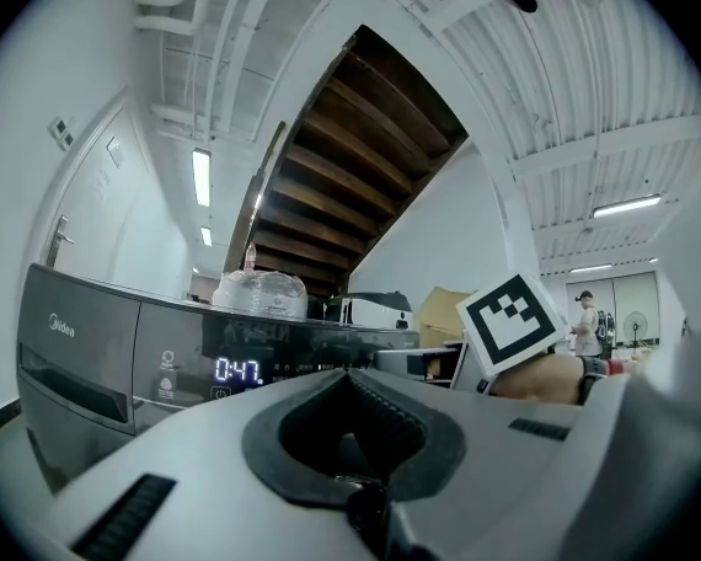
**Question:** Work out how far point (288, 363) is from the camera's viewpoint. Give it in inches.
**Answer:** Approximately 7 in

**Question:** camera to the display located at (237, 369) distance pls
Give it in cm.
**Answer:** Approximately 14 cm

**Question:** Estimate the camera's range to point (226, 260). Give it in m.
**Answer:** Approximately 1.57 m

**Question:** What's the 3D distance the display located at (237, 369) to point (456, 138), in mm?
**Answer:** Approximately 2102 mm

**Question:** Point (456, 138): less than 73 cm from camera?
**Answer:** No

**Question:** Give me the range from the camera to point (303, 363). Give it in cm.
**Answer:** Approximately 18 cm

